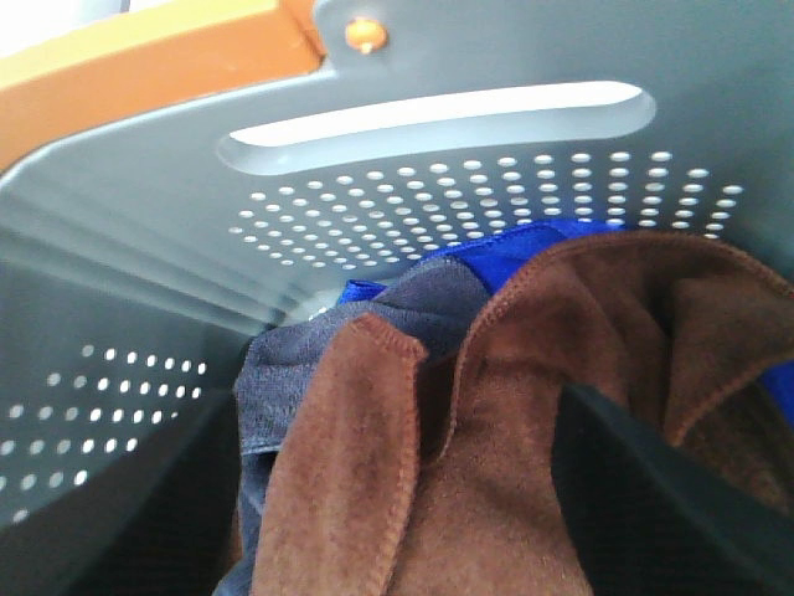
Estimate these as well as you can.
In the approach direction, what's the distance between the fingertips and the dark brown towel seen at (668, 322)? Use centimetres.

~7.7 centimetres

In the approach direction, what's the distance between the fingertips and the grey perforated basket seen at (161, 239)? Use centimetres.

~10.8 centimetres

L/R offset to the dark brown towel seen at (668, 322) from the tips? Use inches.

right: 3.5 inches

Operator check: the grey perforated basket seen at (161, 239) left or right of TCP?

left

